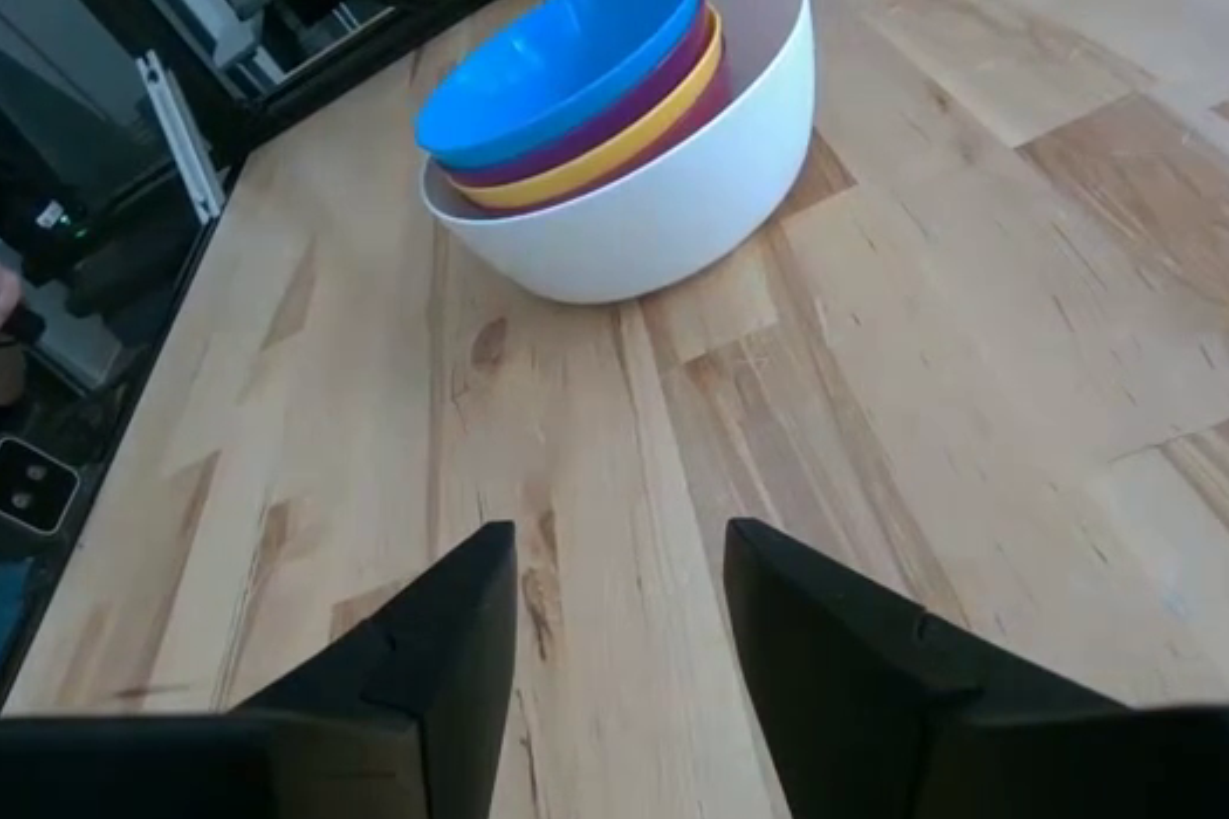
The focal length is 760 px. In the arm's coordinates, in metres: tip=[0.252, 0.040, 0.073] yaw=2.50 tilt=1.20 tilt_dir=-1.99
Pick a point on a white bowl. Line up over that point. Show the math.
White bowl: at (626, 239)
Going straight down, the gripper lands at: (805, 763)
Gap right in the picture ≈ -0.009 m
Gap up in the picture ≈ 0.149 m
Picture right, in the arm's axes = (cos(yaw), sin(yaw)) = (cos(2.50), sin(2.50)) = (-0.801, 0.598)
Picture up, in the arm's axes = (-sin(yaw), cos(yaw)) = (-0.598, -0.801)
Move = gap right × picture right + gap up × picture up = -0.009 × (-0.801, 0.598) + 0.149 × (-0.598, -0.801) = (-0.082, -0.125) m
Goal = tip + move = (0.252, 0.040) + (-0.082, -0.125) = (0.170, -0.085) m
Distance to move = √((-0.082)² + (-0.125)²) = 0.149 m
Already lined up (within 0.02 m)? 0.149 ≥ 0.02, so no
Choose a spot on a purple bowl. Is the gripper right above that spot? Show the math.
Purple bowl: at (677, 64)
Going straight down, the gripper lands at: (805, 763)
Gap right in the picture ≈ 0.025 m, after correcting for the viewing angle (in raw pixels, the point is left of the landing spot)
Gap up in the picture ≈ 0.182 m
Picture right, in the arm's axes = (cos(yaw), sin(yaw)) = (cos(2.50), sin(2.50)) = (-0.801, 0.598)
Picture up, in the arm's axes = (-sin(yaw), cos(yaw)) = (-0.598, -0.801)
Move = gap right × picture right + gap up × picture up = 0.025 × (-0.801, 0.598) + 0.182 × (-0.598, -0.801) = (-0.129, -0.131) m
Goal = tip + move = (0.252, 0.040) + (-0.129, -0.131) = (0.123, -0.091) m
Distance to move = √((-0.129)² + (-0.131)²) = 0.184 m
Lined up (within 0.02 m)? 0.184 ≥ 0.02, so no
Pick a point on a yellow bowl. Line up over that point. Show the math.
Yellow bowl: at (516, 195)
Going straight down, the gripper lands at: (805, 763)
Gap right in the picture ≈ -0.039 m
Gap up in the picture ≈ 0.172 m
Picture right, in the arm's axes = (cos(yaw), sin(yaw)) = (cos(2.50), sin(2.50)) = (-0.801, 0.598)
Picture up, in the arm's axes = (-sin(yaw), cos(yaw)) = (-0.598, -0.801)
Move = gap right × picture right + gap up × picture up = -0.039 × (-0.801, 0.598) + 0.172 × (-0.598, -0.801) = (-0.072, -0.161) m
Goal = tip + move = (0.252, 0.040) + (-0.072, -0.161) = (0.180, -0.121) m
Distance to move = √((-0.072)² + (-0.161)²) = 0.176 m
Already lined up (within 0.02 m)? 0.176 ≥ 0.02, so no
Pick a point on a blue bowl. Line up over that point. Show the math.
Blue bowl: at (584, 45)
Going straight down, the gripper lands at: (805, 763)
Gap right in the picture ≈ -0.010 m
Gap up in the picture ≈ 0.271 m
Picture right, in the arm's axes = (cos(yaw), sin(yaw)) = (cos(2.50), sin(2.50)) = (-0.801, 0.598)
Picture up, in the arm's axes = (-sin(yaw), cos(yaw)) = (-0.598, -0.801)
Move = gap right × picture right + gap up × picture up = -0.010 × (-0.801, 0.598) + 0.271 × (-0.598, -0.801) = (-0.154, -0.223) m
Goal = tip + move = (0.252, 0.040) + (-0.154, -0.223) = (0.098, -0.183) m
Distance to move = √((-0.154)² + (-0.223)²) = 0.271 m
Already lined up (within 0.02 m)? 0.271 ≥ 0.02, so no
